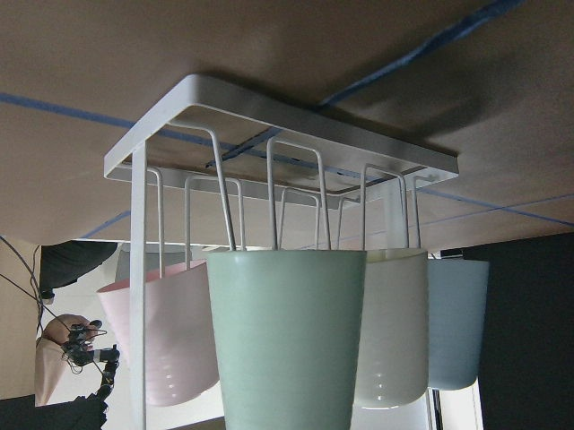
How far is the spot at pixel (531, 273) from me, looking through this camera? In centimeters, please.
93.9 cm
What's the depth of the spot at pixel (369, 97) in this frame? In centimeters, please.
21.7 cm
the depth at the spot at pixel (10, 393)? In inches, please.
39.0 in
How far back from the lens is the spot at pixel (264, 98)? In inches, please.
8.2 in
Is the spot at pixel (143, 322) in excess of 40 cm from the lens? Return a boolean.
False
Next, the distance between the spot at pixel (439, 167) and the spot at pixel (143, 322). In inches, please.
8.9 in
